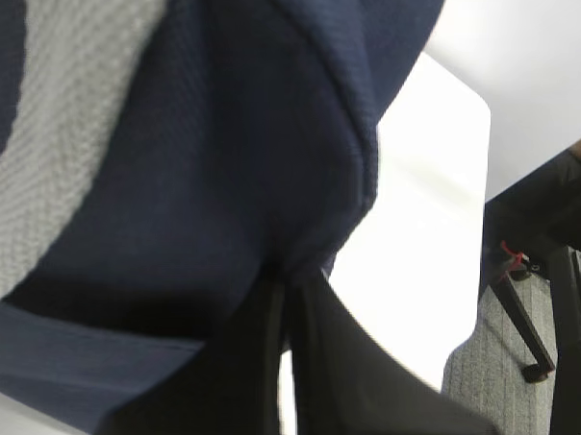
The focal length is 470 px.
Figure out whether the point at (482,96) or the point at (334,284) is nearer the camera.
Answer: point at (334,284)
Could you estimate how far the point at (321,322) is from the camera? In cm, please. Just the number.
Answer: 9.1
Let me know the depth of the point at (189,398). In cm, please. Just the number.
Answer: 6.4
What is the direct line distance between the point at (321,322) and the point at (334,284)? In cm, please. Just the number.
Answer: 23.0
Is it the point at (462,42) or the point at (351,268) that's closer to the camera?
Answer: point at (351,268)
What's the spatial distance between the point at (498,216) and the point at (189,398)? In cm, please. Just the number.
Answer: 111.3
